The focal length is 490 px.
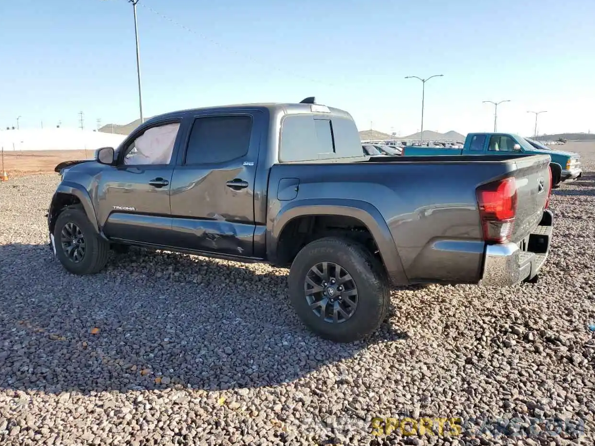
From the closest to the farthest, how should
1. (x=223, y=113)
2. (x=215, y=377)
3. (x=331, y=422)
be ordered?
(x=331, y=422) < (x=215, y=377) < (x=223, y=113)

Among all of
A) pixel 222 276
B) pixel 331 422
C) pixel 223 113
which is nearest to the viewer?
pixel 331 422

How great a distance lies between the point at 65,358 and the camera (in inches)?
149

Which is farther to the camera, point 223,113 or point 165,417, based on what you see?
point 223,113

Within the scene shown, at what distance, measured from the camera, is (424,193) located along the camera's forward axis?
11.6ft

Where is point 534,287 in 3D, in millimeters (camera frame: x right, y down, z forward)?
(2636, 720, 5439)

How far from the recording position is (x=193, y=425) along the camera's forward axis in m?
2.97

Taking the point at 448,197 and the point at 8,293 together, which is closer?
the point at 448,197

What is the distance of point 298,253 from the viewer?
424cm

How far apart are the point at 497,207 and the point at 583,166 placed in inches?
1270

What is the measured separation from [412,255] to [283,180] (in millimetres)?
1300

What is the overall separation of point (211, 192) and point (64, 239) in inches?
102

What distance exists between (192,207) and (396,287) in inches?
93.3

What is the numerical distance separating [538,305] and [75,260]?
530cm

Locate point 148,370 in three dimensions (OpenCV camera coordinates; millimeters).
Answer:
(-1111, 1102, 3638)

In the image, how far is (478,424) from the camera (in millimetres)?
2982

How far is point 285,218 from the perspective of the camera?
421cm

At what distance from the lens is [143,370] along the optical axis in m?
3.62

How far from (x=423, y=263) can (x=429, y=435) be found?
124cm

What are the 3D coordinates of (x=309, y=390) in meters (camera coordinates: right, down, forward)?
(0.09, 1.16, 3.38)

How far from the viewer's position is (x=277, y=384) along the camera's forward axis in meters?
3.47

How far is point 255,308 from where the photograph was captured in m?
4.91
